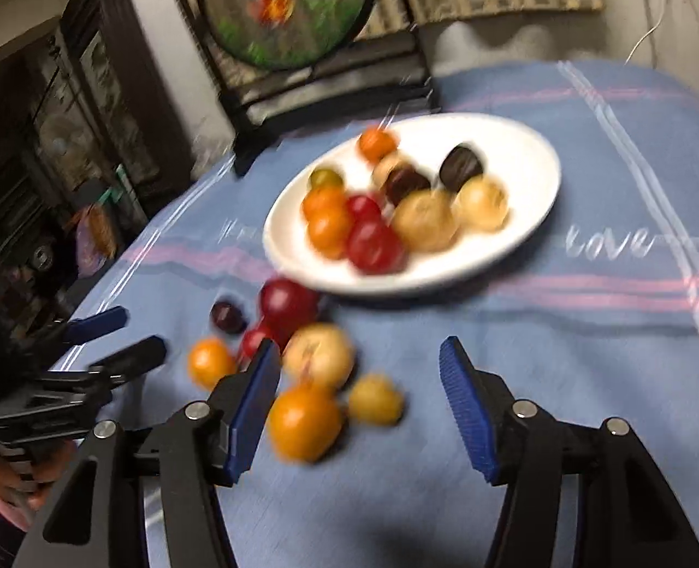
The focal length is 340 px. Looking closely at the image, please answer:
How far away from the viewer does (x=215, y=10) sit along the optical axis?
1.237ft

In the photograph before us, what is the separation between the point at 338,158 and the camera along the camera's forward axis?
14.09 inches

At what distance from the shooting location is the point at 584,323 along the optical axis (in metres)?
0.152

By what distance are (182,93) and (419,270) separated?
1661mm

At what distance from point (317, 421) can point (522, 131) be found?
287mm

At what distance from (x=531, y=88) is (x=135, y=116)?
163.6cm

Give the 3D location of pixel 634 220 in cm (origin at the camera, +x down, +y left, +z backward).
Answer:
(-4.1, -20.5, -17.3)

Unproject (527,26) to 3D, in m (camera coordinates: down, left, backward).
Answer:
(-0.766, -0.533, -0.678)

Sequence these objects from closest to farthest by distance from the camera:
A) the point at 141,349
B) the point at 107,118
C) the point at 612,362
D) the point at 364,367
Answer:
the point at 612,362
the point at 141,349
the point at 364,367
the point at 107,118

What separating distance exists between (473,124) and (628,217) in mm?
189

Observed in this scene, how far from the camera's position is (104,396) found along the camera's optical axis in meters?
0.129

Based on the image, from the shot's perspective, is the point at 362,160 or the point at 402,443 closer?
the point at 402,443

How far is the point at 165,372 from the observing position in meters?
0.248

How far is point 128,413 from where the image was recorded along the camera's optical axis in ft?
0.751

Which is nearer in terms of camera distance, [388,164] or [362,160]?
[388,164]

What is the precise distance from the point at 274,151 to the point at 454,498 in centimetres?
55.5

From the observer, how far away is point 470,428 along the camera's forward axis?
0.082 meters

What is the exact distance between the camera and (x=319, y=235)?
0.811ft

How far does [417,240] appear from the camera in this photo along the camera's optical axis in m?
0.221

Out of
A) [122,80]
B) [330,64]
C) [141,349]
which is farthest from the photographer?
[122,80]

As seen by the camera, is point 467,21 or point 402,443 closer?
point 402,443

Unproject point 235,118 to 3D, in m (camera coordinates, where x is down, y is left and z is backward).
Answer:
(-0.292, 0.208, -0.522)

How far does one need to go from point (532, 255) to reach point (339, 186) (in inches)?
7.39
